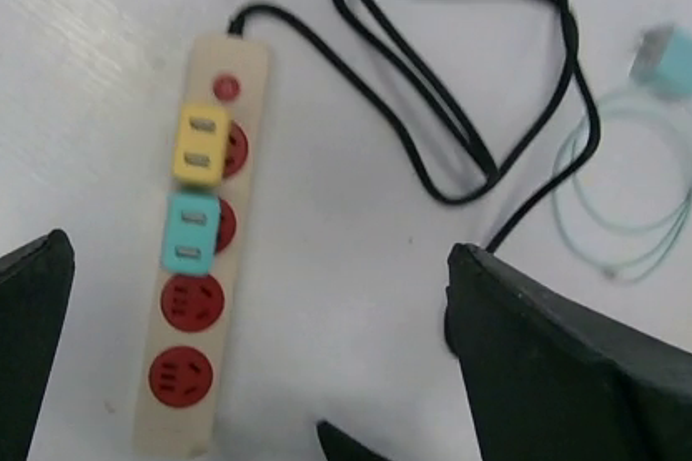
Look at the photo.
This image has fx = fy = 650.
Q1. Pulling the beige power strip to centre it in the picture: is the leading edge its right or left side?
A1. Right.

Q2. Plotting raw top-origin pixel (x, y) centers on a standard y-up chart, which point sits nearer the chart's bottom, the yellow plug at [205, 123] or the teal two-port plug at [193, 218]?
A2. The yellow plug.

Q3. Sliding the teal two-port plug at [193, 218] straight sideways out of the frame, which way is the longer trip, right or left?
A3. Right.

